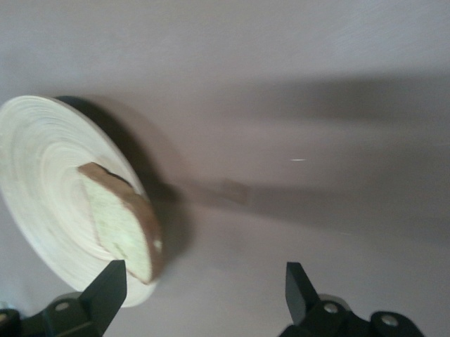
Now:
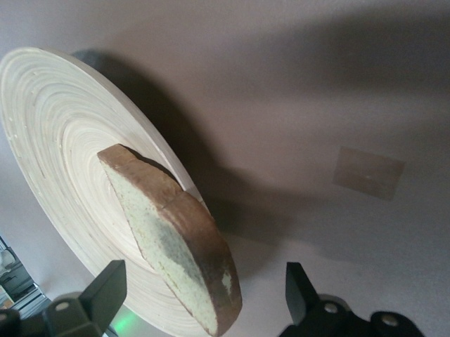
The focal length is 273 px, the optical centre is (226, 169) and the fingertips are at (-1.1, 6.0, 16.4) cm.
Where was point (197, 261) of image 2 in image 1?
[144, 231]
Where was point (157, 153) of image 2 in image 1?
[122, 171]
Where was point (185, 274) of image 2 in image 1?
[134, 244]
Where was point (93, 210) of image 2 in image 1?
[57, 210]
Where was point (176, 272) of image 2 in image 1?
[127, 245]
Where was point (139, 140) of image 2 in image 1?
[109, 161]
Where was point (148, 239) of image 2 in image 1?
[108, 227]
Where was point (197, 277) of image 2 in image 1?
[142, 242]
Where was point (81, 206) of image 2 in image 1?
[47, 205]
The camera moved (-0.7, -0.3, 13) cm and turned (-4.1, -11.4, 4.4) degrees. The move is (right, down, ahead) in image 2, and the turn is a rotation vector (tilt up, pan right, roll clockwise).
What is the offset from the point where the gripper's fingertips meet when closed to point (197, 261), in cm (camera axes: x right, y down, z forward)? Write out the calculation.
Same point in image 1: (144, 231)
Lens distortion: small
With the camera's turn undone = (144, 231) rotated by (4.1, 11.4, -4.4) degrees = (205, 213)
Shift in y = 213 − 261 = -48 px
Pixels from centre = 213 − 169 = 44 px
Depth = (focal length × move down − pixels from centre × move ahead) / shift = (273 × (-0.3) − 44 × 13) / (-48) = (-81.9 − 572) / (-48) = -653.9 / (-48) = 13.6 cm
Right of the camera = (x − centre x) × depth / focal length = (197 − 226) × 13.6 / 273 = -1.4 cm
Down from the camera = (y − centre y) × depth / focal length = (261 − 169) × 13.6 / 273 = 4.6 cm
Offset = (right, down, depth) − fingertips = (-1.4, 4.6, 13.6) − (-1.1, 6.0, 16.4) = (-0.3, -1.4, -2.8) cm
Between the fingers? maybe
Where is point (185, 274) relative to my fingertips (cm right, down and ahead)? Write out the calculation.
Same point in image 1: (134, 244)
Lens distortion: small
With the camera's turn undone = (134, 244) rotated by (4.1, 11.4, -4.4) degrees = (197, 225)
Shift in y = 225 − 274 = -49 px
Pixels from centre = 225 − 169 = 56 px
Depth = (focal length × move down − pixels from centre × move ahead) / shift = (273 × (-0.3) − 56 × 13) / (-49) = (-81.9 − 728) / (-49) = -809.9 / (-49) = 16.5 cm
Right of the camera = (x − centre x) × depth / focal length = (185 − 226) × 16.5 / 273 = -2.5 cm
Down from the camera = (y − centre y) × depth / focal length = (274 − 169) × 16.5 / 273 = 6.3 cm
Offset = (right, down, depth) − fingertips = (-2.5, 6.3, 16.5) − (-1.1, 6.0, 16.4) = (-1.4, 0.3, 0.1) cm
Between the fingers? yes
